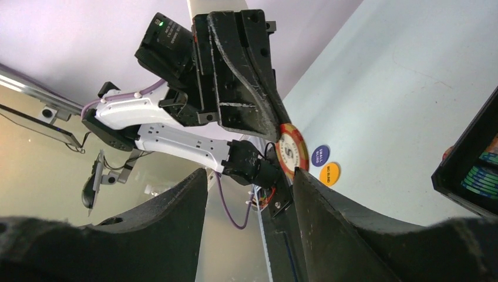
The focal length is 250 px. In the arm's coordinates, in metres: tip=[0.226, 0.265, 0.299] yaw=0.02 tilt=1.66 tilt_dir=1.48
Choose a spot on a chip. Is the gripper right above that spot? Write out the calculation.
Chip: at (293, 155)
Where the gripper would land: (465, 278)
Gap right in the image ≈ 0.014 m (measured parallel to the ground, though from here the point appears left of the landing spot)
Gap up in the image ≈ 0.015 m
Image right, in the arm's axes = (cos(yaw), sin(yaw)) = (cos(0.02), sin(0.02)) = (1.000, 0.020)
Image up, in the arm's axes = (-sin(yaw), cos(yaw)) = (-0.020, 1.000)
Move = gap right · image right + gap up · image up = 0.014 · (1.000, 0.020) + 0.015 · (-0.020, 1.000) = (0.014, 0.015) m
Target = tip + move = (0.226, 0.265) + (0.014, 0.015) = (0.240, 0.280) m
Distance to move = √(0.014² + 0.015²) = 0.021 m
Lined up (within 0.02 m)? 0.021 ≥ 0.02, so no
